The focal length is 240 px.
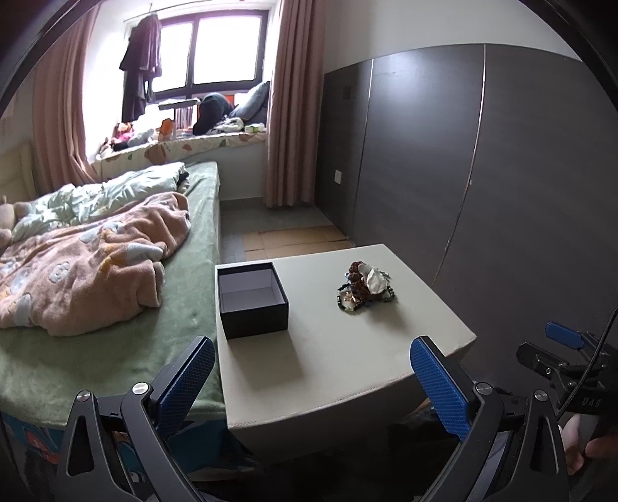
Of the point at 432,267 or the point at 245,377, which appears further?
the point at 432,267

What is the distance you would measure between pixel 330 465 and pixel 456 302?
27.86 inches

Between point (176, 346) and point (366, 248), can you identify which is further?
point (366, 248)

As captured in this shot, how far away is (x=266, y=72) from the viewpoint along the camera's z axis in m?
1.91

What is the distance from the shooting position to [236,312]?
322mm

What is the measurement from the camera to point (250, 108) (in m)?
1.64

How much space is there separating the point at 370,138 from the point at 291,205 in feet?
3.06

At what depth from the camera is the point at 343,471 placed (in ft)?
1.53

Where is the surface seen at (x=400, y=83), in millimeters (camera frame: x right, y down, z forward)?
(415, -860, 796)

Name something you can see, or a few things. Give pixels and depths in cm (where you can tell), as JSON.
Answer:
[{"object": "bed", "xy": [141, 347], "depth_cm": 30.2}, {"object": "dark grey wardrobe wall", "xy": [483, 174], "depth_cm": 57.8}, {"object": "cluttered window seat", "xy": [201, 135]}, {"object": "pale square stool", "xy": [340, 359], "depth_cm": 33.3}]

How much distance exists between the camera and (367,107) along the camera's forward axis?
1.07 metres

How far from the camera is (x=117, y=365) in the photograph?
262 mm

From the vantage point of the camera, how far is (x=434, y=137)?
0.73 m

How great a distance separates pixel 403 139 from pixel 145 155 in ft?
5.84

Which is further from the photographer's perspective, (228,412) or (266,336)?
(266,336)

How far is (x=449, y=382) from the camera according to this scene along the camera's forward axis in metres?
0.07

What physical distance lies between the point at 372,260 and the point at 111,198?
3.347ft

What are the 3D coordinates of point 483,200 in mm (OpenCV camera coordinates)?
(562, -222, 604)
